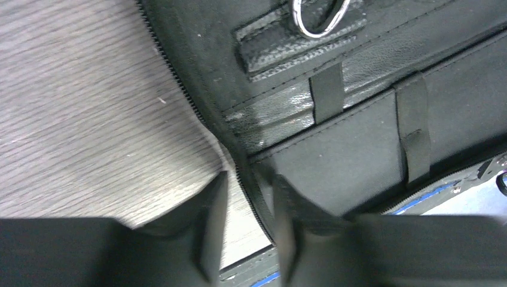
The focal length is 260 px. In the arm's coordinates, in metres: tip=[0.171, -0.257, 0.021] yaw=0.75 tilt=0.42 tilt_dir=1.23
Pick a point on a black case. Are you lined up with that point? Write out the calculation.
Black case: pixel (360, 110)
Going straight down, the gripper lands at: (247, 175)
Error right in the picture ≈ 0.068 m
Error up in the picture ≈ 0.031 m
Picture right, in the arm's axes = (cos(yaw), sin(yaw)) = (cos(0.75), sin(0.75)) = (0.732, 0.682)
Picture up, in the arm's axes = (-sin(yaw), cos(yaw)) = (-0.682, 0.732)
Move = error right × picture right + error up × picture up = 0.068 × (0.732, 0.682) + 0.031 × (-0.682, 0.732) = (0.029, 0.069) m
Target = tip + move = (0.171, -0.257) + (0.029, 0.069) = (0.200, -0.188) m
Length of the move = √(0.029² + 0.069²) = 0.075 m
Lined up (within 0.02 m)? 0.075 ≥ 0.02, so no
